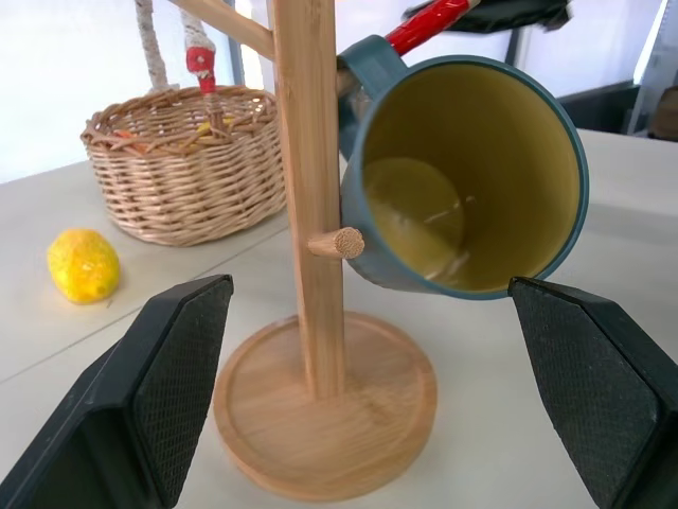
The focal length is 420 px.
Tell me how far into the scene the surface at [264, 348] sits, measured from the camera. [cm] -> 27 cm.
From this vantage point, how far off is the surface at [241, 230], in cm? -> 42 cm.
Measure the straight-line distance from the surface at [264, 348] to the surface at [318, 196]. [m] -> 0.14 m.
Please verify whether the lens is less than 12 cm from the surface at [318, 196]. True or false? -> False.
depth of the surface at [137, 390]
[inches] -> 2 in.
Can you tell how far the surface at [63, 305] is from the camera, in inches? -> 13 in.
